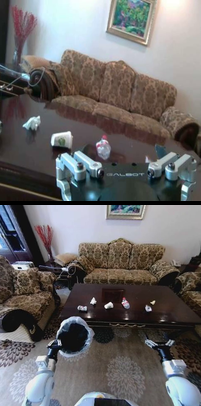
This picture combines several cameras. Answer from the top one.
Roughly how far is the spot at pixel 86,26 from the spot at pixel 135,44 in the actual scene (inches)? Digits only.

37.0

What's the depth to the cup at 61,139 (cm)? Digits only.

72.8

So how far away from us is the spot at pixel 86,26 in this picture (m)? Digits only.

2.533

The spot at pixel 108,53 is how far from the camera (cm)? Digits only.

254.0

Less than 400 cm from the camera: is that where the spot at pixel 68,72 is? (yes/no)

yes

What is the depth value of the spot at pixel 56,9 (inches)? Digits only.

100.6

